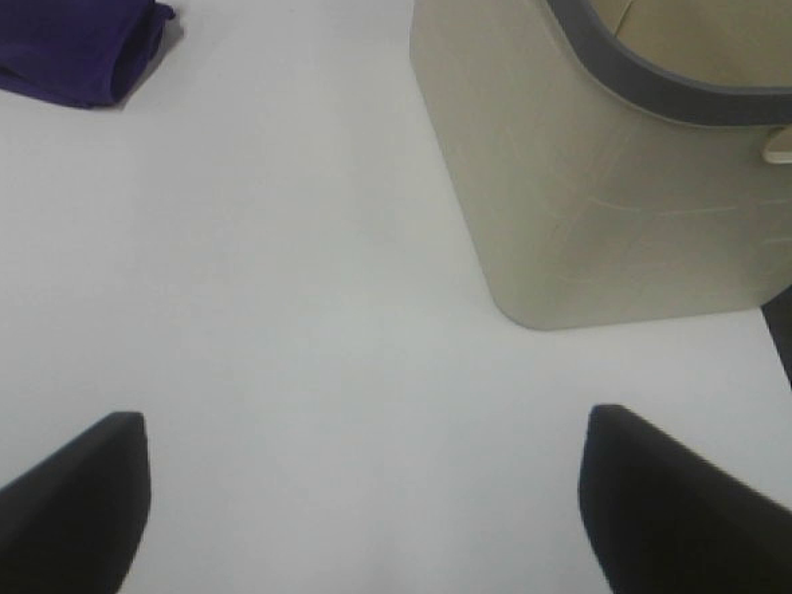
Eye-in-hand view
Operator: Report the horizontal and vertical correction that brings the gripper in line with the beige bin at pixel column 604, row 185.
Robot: 113 mm to the right; 5 mm up
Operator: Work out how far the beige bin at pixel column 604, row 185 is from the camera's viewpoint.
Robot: 304 mm
